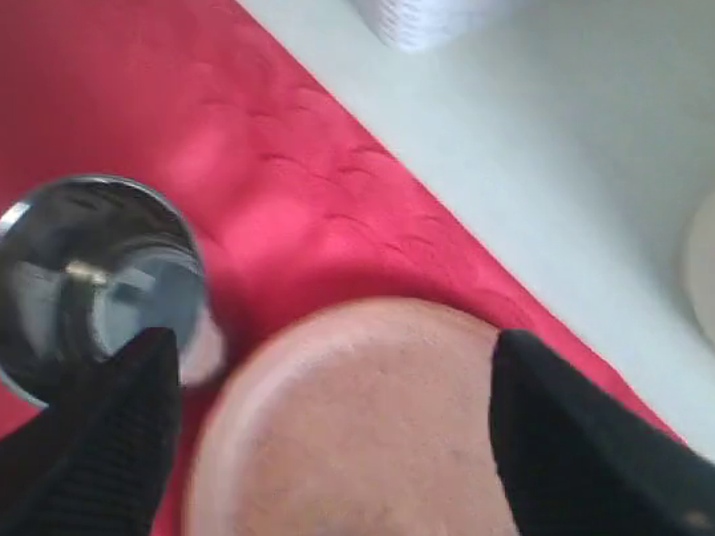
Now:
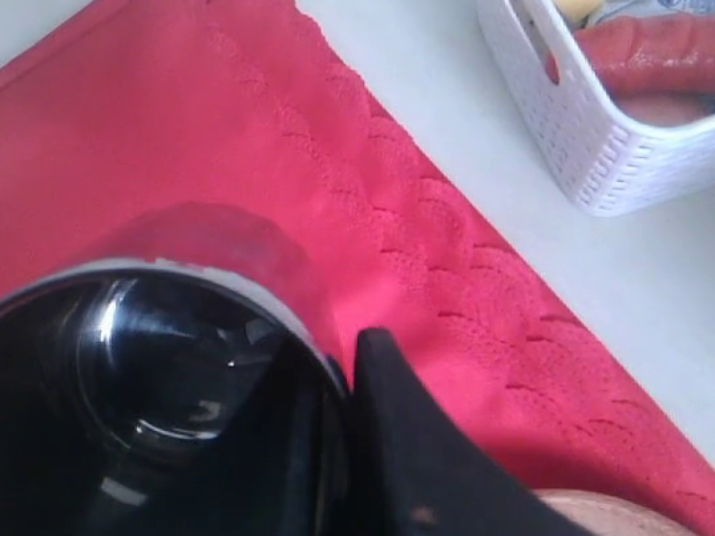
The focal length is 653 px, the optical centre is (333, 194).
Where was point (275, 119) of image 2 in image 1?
out of view
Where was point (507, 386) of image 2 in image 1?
[326, 217]
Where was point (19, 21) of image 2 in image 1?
out of view
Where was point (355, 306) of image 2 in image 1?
[177, 161]
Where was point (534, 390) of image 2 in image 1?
[350, 217]
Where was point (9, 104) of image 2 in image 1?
out of view
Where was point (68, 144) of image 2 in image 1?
out of view
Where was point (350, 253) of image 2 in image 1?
[168, 110]
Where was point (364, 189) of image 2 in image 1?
[178, 44]
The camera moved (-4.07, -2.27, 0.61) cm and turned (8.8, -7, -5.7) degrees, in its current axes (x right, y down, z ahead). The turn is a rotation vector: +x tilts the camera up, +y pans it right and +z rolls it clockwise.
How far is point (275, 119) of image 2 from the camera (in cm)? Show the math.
Match in image 1: out of view, so can't triangulate
Depth by eye: about 31.0 cm
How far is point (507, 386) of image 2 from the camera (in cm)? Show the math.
Match in image 1: (326, 217)
Lens distortion: small
With the camera's turn undone = (326, 217) rotated by (-8.8, 7, 5.7) degrees = (399, 322)
Parallax in x = 399 - 507 = -108 px
Pixels from centre = 399 - 333 = 66 px
Depth = (focal length * move right - pixels from centre * move ahead) / parallax = (653 * (-4.07) - 66 * 0.61) / (-108) = (-2657.71 - 40.26) / (-108) = -2697.97 / (-108) = 25.0 cm
